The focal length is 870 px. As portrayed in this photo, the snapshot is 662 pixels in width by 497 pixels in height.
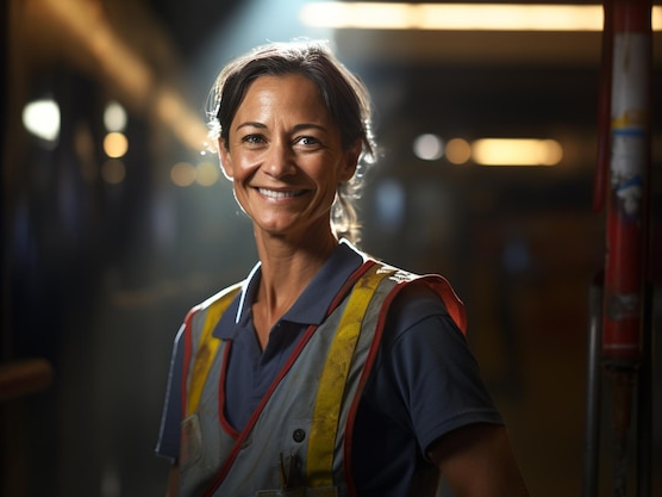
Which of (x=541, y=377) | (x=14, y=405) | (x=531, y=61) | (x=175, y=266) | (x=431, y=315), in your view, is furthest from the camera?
(x=541, y=377)

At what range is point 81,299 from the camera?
231cm

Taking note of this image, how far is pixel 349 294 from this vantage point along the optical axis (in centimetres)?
75

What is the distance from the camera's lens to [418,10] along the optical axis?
6.64 feet

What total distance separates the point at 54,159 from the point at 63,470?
0.79 m

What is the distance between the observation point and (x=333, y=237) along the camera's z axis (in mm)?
821

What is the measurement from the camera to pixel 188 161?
2637mm

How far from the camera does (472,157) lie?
4193 millimetres

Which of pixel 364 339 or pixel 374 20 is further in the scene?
pixel 374 20

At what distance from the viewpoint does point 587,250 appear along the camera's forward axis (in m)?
3.80

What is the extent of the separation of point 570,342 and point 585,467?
3.43 metres

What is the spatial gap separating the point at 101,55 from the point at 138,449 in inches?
43.6

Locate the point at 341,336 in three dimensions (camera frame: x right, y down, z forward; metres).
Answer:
(0.01, 0.07, 0.72)

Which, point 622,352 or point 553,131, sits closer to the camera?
point 622,352

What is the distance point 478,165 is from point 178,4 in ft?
8.09

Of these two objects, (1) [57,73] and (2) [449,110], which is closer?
(1) [57,73]

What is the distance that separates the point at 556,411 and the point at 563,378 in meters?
0.49

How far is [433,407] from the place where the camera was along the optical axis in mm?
677

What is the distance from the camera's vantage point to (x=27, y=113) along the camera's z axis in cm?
202

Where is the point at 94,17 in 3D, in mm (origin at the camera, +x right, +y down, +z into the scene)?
(-645, -630, 2359)

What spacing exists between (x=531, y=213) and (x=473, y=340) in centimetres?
62

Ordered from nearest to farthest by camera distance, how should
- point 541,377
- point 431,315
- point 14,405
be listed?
point 431,315 < point 14,405 < point 541,377

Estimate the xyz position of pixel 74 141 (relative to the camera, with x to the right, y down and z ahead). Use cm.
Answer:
(-64, -27, 217)
